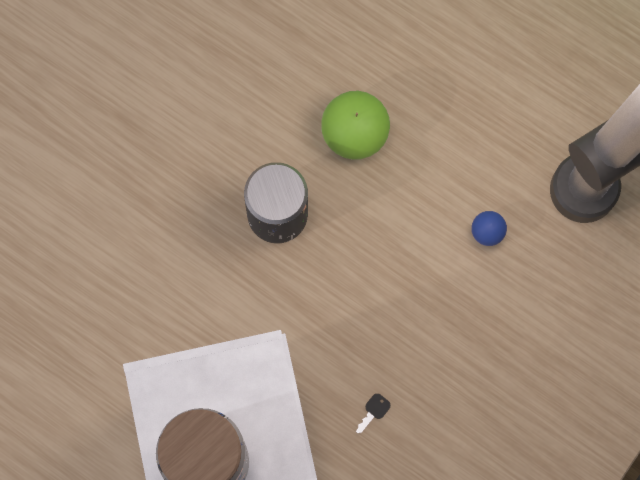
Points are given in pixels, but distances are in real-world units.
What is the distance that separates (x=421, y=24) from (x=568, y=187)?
28.1 cm

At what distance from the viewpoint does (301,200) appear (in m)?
1.825

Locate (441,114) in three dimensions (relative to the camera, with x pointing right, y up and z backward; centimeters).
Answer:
(15.1, 15.5, -196.4)

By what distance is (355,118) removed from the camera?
188.2 centimetres

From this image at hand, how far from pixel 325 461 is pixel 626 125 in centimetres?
55.2

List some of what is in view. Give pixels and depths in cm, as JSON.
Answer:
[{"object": "can", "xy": [276, 202], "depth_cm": 182.4}, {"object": "key", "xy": [374, 410], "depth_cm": 188.0}]

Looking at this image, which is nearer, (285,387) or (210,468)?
(210,468)

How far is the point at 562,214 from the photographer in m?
1.931

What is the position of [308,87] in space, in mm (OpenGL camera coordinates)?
(-14, 190, -1970)

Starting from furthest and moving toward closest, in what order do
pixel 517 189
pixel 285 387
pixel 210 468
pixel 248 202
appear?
pixel 517 189
pixel 248 202
pixel 285 387
pixel 210 468

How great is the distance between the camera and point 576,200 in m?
1.905

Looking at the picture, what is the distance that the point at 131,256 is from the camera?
1.921 m

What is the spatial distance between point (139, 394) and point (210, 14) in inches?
23.23

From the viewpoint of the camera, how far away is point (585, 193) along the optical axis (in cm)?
186.9

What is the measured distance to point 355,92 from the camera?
190.4 cm

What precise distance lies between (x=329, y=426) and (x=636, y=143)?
0.512 m

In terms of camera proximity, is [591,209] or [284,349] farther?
[591,209]

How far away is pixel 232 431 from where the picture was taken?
145.9 cm
